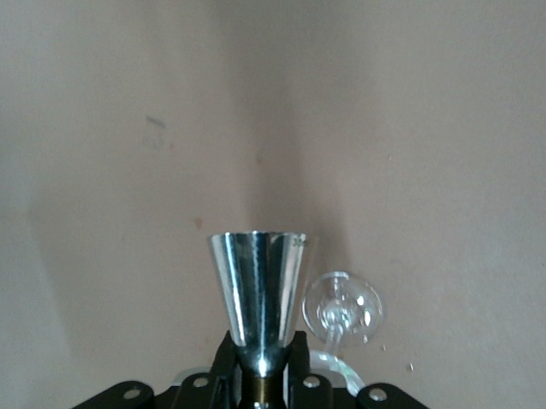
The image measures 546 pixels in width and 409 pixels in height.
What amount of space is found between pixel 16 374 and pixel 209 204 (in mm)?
353

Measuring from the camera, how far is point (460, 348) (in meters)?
0.305

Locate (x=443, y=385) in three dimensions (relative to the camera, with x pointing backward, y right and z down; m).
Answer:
(-0.316, 0.146, 0.155)

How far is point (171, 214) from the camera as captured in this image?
0.360 meters

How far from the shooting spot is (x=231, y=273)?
128 mm

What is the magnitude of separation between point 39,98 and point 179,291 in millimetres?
224

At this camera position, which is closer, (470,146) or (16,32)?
(470,146)

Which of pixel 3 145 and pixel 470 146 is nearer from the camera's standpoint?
pixel 470 146

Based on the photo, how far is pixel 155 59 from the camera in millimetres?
332

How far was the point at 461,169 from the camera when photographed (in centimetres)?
27.8

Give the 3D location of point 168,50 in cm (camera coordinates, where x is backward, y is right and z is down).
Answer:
(-32.7, -8.6, -12.6)

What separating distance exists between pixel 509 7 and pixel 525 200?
130mm

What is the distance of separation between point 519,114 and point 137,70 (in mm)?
300

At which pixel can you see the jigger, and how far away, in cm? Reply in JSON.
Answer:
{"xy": [259, 289], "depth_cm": 12.5}

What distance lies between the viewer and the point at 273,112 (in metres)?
0.311

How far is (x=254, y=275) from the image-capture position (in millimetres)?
125

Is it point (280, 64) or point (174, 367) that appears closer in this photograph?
point (280, 64)

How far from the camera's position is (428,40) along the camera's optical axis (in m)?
0.268
